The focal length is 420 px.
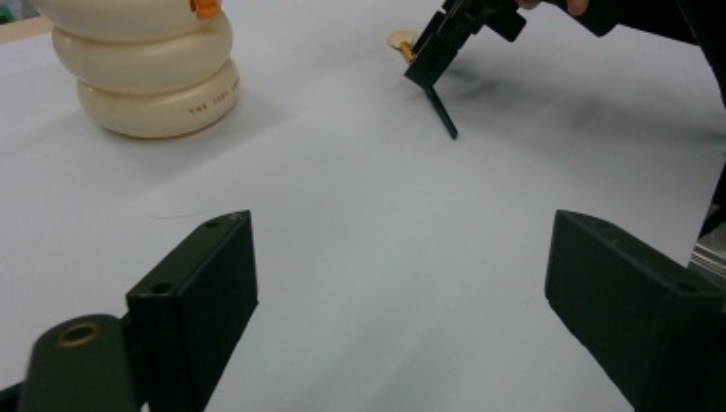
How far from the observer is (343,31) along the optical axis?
1.337 ft

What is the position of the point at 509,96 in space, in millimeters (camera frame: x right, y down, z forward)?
(125, -93, 349)

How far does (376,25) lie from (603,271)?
39.6 cm

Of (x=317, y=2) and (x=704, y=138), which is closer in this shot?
(x=704, y=138)

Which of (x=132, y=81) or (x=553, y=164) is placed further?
(x=553, y=164)

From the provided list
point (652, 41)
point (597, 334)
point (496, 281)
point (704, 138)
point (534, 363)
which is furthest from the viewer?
point (652, 41)

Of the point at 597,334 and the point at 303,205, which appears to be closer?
the point at 597,334

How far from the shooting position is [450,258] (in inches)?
8.79

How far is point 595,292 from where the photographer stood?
84 millimetres

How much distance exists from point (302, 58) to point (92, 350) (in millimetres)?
340

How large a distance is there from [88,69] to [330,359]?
8.17 inches

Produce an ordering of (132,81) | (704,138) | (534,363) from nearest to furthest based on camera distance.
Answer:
1. (534,363)
2. (132,81)
3. (704,138)

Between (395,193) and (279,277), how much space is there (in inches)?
3.51

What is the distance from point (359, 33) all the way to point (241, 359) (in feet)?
1.10

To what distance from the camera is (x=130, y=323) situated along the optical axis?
0.07 metres

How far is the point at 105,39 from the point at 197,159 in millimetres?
79

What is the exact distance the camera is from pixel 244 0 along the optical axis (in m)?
0.44

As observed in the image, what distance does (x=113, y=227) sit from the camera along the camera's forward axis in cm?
21.9

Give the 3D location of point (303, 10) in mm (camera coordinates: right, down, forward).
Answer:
(-62, -206, 436)

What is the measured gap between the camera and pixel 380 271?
0.21 metres

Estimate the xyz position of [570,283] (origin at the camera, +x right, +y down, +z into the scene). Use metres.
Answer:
(0.047, 0.017, 0.092)

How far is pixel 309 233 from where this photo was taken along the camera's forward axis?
227 millimetres

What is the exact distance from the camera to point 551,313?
204 mm
